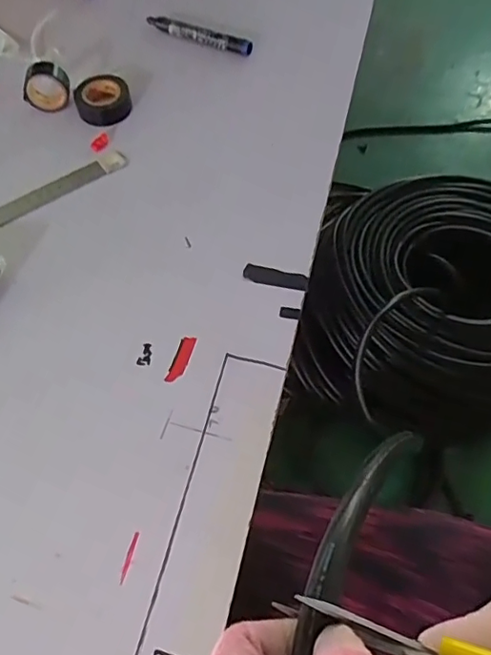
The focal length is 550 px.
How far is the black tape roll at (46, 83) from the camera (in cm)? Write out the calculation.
Edge pixels: (46, 61), (46, 112)
Physical span across the view ≈ 4.9 cm
Span in the image = 112 − 61 = 51 px
Depth = focal length × physical span ÷ span in the image = 550 × 4.9 ÷ 51 = 52.8 cm
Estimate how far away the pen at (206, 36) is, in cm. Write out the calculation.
Edge pixels: (146, 21), (252, 50)
Physical span across the view ≈ 11.5 cm
Span in the image = √((252 − 146)² + (50 − 21)²) = 110 px
Depth = focal length × physical span ÷ span in the image = 550 × 11.5 ÷ 110 = 57.5 cm
